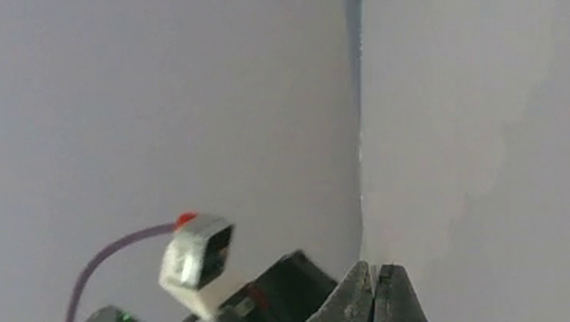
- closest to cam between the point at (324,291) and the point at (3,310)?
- The point at (324,291)
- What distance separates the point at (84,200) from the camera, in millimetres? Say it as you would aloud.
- Eight hundred forty-one millimetres
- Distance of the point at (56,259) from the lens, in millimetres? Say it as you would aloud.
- Eight hundred twenty-nine millimetres
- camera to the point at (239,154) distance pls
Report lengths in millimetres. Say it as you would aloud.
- Nine hundred eleven millimetres
